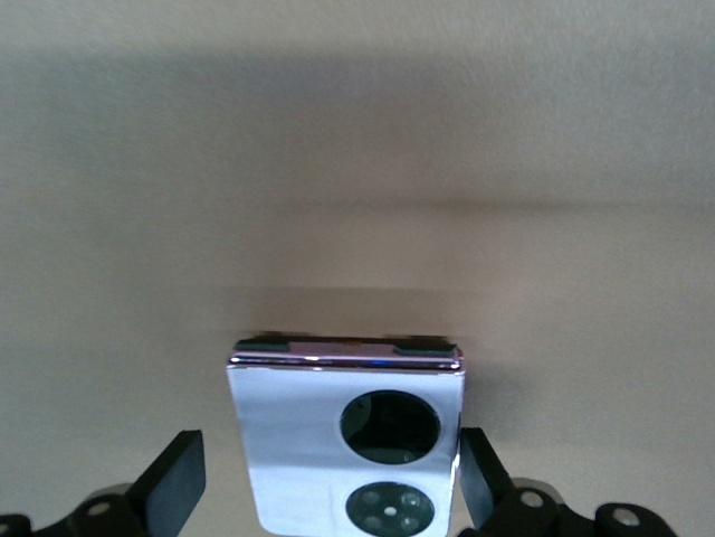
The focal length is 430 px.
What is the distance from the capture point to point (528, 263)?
12.5 centimetres

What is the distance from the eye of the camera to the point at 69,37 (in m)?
0.107

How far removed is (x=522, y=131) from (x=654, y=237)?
4.9cm

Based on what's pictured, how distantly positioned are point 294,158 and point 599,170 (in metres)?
0.080

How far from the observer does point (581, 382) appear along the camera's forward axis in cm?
14.3

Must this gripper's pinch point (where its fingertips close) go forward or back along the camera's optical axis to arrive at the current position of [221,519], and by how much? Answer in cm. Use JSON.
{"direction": "forward", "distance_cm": 3.0}

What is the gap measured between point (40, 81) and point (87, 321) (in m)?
0.076

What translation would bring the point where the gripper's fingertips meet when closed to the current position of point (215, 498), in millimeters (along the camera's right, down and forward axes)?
(-53, 36, 23)

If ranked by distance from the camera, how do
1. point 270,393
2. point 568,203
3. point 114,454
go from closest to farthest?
1. point 568,203
2. point 270,393
3. point 114,454

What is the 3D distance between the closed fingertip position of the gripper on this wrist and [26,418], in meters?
0.124

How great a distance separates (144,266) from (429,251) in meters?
0.089

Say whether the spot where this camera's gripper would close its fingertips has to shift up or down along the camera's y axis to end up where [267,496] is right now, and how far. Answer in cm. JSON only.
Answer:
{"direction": "down", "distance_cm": 2.1}

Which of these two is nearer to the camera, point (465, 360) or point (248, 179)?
point (248, 179)

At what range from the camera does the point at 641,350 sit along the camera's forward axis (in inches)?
5.33

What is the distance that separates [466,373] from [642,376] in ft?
0.186

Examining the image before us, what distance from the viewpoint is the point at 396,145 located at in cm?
11.3

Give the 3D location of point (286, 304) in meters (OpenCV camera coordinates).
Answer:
(-0.024, 0.010, 0.139)

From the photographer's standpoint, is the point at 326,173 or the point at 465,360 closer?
the point at 326,173

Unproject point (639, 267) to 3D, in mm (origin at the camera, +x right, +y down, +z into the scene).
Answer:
(80, -2, 123)

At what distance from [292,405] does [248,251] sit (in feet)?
0.170

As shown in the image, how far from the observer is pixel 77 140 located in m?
0.119

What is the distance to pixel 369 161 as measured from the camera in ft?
0.378

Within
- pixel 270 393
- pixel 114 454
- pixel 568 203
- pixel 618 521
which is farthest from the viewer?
pixel 114 454

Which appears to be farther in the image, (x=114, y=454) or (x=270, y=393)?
(x=114, y=454)

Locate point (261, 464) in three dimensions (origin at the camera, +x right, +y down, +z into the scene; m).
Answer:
(-0.035, 0.068, 0.154)

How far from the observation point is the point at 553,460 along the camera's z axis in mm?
160

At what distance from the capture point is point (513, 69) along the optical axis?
10.2cm
